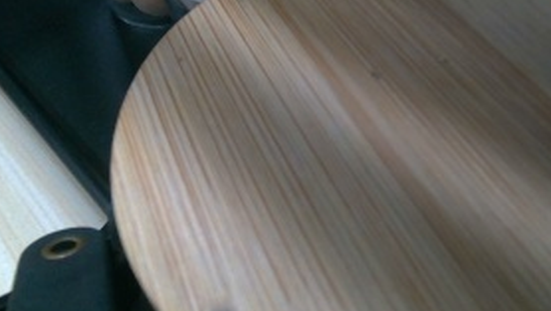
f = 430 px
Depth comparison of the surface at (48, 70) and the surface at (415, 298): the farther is the surface at (48, 70).
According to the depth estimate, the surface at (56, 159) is 0.20 m from the camera.
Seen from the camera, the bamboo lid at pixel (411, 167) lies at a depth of 0.06 m.
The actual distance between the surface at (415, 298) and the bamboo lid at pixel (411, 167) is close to 0.02 m.
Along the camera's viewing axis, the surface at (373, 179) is 0.06 m out.
